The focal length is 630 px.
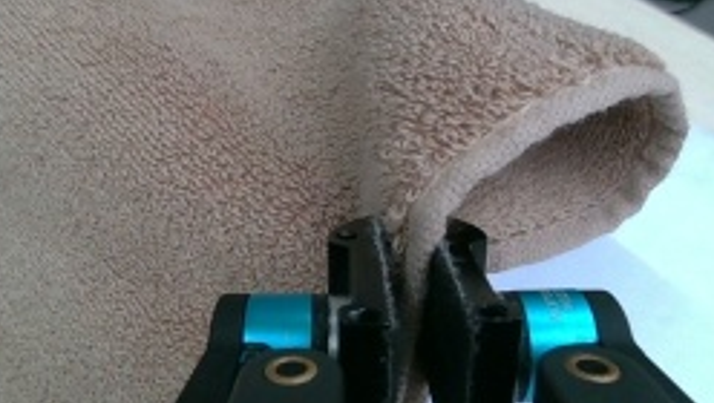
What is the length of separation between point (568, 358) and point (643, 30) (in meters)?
0.275

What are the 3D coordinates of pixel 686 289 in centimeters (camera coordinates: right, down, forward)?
(11.2, 3.0, 21.5)

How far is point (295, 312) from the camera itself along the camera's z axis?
0.083 m

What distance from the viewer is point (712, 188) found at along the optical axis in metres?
0.240

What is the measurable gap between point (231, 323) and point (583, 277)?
16.6 centimetres

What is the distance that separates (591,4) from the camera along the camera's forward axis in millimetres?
315

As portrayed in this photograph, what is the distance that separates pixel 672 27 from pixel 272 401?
1.001 feet

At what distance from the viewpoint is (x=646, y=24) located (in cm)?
30.6

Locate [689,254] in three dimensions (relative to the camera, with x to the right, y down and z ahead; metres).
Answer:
(0.117, 0.019, 0.223)

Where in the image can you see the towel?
(18, 162)

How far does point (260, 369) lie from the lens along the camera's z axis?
67 mm

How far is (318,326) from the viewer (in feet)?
0.267

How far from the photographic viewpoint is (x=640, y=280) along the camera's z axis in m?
0.217

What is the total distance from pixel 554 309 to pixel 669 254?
164mm

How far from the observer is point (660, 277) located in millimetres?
217
